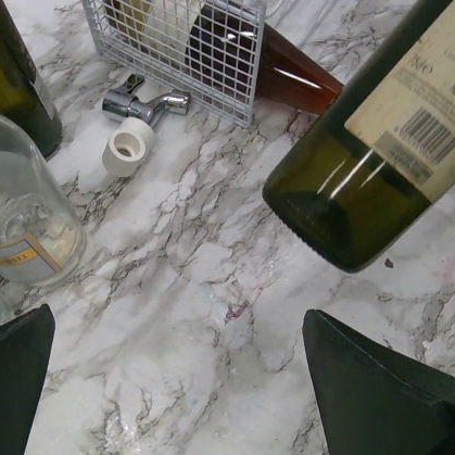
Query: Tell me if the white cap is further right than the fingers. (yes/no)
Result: No
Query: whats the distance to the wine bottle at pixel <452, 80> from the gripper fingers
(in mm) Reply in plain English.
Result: The wine bottle at pixel <452, 80> is 151 mm away.
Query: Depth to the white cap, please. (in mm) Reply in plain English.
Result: Its depth is about 391 mm.
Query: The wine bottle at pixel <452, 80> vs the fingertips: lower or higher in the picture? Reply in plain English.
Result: In the picture, the wine bottle at pixel <452, 80> appears higher than the fingertips.
